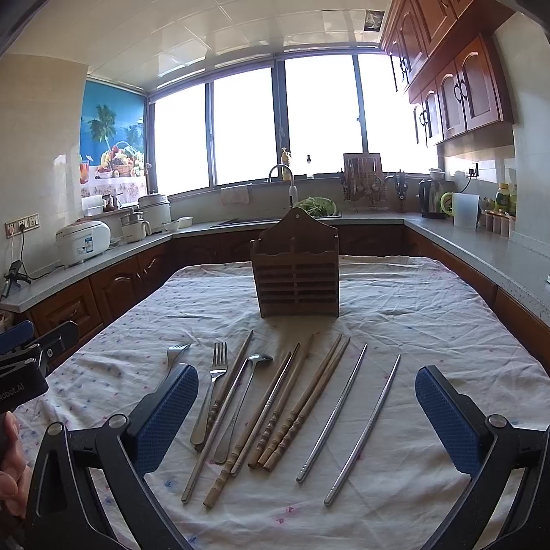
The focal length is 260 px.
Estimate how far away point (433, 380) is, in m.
0.092
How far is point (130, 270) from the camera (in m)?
1.154
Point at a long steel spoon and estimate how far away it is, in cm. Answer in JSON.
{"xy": [243, 404], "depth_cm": 26.5}
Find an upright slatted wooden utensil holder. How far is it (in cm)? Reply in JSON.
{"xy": [296, 275], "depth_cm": 43.1}
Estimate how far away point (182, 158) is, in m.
2.011
